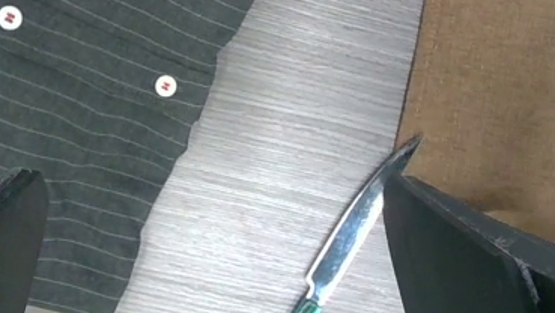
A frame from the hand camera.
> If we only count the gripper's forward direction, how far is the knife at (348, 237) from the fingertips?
9.3 centimetres in the pointing direction.
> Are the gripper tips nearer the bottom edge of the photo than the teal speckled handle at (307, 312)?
No.
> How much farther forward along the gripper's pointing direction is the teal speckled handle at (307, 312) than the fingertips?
5.7 centimetres from the fingertips.
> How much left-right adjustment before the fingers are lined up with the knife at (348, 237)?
I'd say 7.9 centimetres right.
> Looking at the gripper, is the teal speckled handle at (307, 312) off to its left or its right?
Right, judging by the image.
